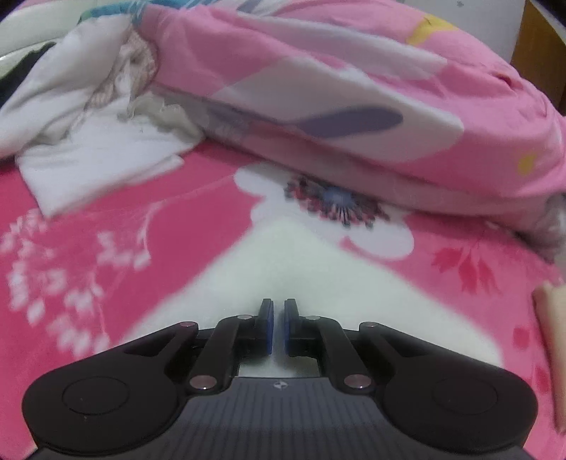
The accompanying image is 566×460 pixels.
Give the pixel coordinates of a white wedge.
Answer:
[307, 268]

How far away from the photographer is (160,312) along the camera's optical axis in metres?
0.16

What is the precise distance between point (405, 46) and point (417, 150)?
0.16 meters

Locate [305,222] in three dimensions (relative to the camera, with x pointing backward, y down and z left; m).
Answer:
(-0.285, -0.022, -0.028)

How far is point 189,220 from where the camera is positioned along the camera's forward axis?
249mm

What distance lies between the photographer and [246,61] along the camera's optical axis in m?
0.26

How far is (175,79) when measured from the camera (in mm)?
324

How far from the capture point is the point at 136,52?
0.34 metres

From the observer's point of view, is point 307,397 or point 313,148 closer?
point 307,397

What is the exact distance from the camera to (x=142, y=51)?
0.35m

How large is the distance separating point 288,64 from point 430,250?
28.1cm

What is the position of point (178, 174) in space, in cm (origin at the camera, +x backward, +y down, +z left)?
(-30.8, -8.6, 12.8)

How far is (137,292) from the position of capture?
0.17m

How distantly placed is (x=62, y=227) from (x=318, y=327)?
0.26 metres

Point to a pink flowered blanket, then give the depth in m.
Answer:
[198,212], 0.262 m

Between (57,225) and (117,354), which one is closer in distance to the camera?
(117,354)

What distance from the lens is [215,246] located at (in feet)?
0.76

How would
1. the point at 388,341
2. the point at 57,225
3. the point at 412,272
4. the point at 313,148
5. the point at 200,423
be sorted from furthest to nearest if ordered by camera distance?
1. the point at 313,148
2. the point at 412,272
3. the point at 57,225
4. the point at 388,341
5. the point at 200,423

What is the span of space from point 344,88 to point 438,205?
21.5cm
